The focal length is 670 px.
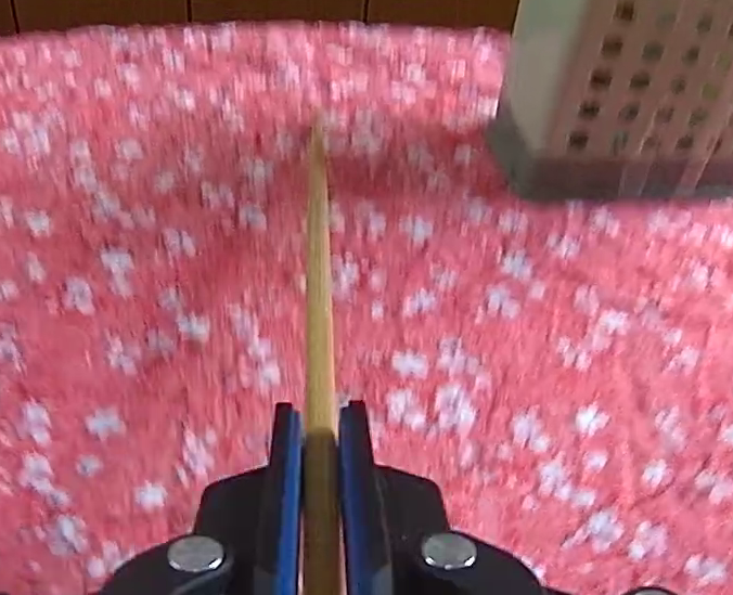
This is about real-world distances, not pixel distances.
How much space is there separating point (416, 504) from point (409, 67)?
273mm

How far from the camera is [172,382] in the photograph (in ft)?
0.63

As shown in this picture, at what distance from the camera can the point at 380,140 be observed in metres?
0.28

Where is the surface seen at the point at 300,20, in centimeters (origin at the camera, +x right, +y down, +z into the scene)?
(-13.4, -58.8, 132.6)

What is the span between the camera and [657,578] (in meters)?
0.16

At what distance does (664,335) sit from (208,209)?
173mm

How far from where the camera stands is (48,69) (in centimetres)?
29.9

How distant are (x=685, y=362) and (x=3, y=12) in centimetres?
141.1

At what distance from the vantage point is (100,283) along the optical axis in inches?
8.38

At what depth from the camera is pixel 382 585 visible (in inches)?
3.07

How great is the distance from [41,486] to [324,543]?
10.1 centimetres

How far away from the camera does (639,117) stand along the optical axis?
0.24 metres

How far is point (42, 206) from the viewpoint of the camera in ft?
0.77

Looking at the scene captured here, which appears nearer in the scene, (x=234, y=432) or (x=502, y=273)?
(x=234, y=432)

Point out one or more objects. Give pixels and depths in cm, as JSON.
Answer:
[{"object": "perforated grey utensil holder", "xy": [659, 65], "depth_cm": 22.1}]

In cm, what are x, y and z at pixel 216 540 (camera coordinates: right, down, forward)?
(-1.9, 3.2, 8.1)

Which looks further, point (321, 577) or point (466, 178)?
point (466, 178)
